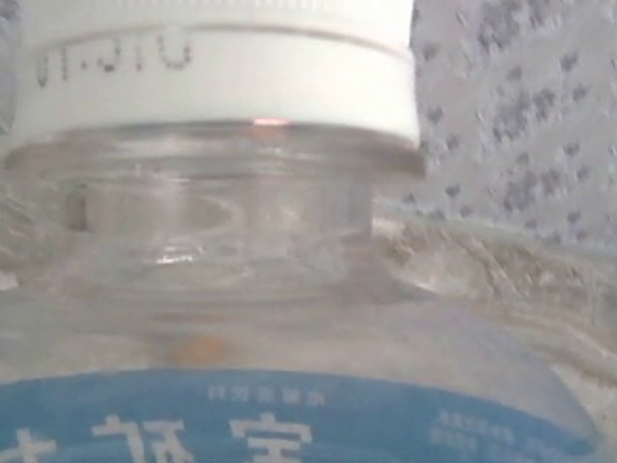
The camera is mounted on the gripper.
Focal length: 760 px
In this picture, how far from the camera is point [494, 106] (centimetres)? Around 54.1 centimetres
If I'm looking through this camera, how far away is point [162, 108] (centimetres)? Around 7.9 centimetres
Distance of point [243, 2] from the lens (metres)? Around 0.081 metres
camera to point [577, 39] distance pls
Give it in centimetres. Around 50.5 centimetres
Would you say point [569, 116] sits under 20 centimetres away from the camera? No
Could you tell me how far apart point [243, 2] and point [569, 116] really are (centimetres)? Around 51.4 centimetres
